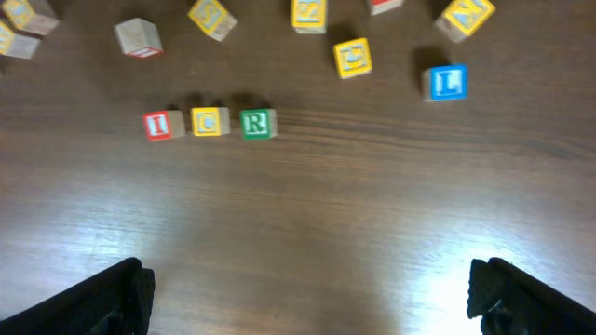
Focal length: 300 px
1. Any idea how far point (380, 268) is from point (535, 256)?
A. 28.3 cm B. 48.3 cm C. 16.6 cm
C.
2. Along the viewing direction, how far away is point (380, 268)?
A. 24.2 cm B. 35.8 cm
B.
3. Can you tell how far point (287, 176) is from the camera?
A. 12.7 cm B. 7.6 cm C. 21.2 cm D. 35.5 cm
D.
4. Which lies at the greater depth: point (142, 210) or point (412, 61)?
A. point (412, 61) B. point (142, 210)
B.
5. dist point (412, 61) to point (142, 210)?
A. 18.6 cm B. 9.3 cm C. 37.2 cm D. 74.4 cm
C.
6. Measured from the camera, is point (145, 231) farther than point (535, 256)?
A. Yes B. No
A.
